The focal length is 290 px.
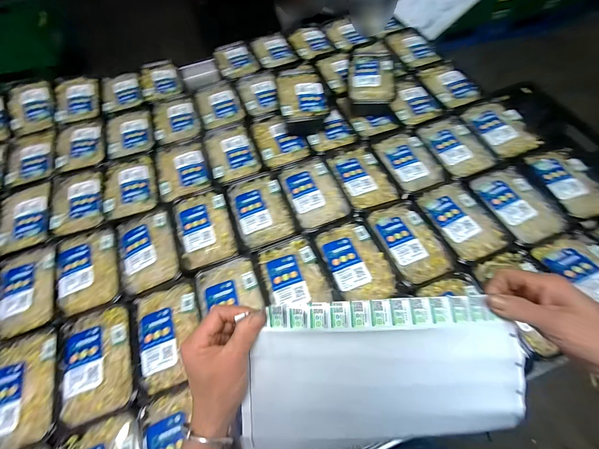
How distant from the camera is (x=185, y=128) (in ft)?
2.43

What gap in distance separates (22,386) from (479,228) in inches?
33.33

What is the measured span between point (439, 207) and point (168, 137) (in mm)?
663

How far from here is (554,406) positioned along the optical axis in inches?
43.30

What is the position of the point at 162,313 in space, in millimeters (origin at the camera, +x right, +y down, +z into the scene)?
(-247, 159, 512)

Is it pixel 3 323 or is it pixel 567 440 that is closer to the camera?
pixel 3 323

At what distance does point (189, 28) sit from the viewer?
168.0 centimetres

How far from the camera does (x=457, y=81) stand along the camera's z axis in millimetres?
747

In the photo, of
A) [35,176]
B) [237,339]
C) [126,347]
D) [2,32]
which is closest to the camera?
[237,339]

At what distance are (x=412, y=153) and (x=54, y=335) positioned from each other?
0.80 meters

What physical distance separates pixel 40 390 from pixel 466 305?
639 mm

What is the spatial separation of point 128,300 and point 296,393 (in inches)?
15.59

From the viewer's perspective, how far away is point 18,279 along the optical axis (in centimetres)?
55.4

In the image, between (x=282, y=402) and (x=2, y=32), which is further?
(x=2, y=32)

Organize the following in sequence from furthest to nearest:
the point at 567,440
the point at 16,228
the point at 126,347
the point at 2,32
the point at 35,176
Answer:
the point at 2,32
the point at 567,440
the point at 35,176
the point at 16,228
the point at 126,347

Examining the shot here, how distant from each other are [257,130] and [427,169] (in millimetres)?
415

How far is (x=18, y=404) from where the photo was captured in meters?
0.45

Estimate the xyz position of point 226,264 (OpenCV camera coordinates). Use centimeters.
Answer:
(-14.5, 7.8, 56.8)

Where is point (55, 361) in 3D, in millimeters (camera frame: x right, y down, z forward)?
(-416, 233, 482)

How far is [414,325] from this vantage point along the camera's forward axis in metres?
0.29

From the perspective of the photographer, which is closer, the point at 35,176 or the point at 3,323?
the point at 3,323

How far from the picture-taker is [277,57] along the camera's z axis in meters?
0.85

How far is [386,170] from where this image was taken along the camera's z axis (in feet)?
2.14
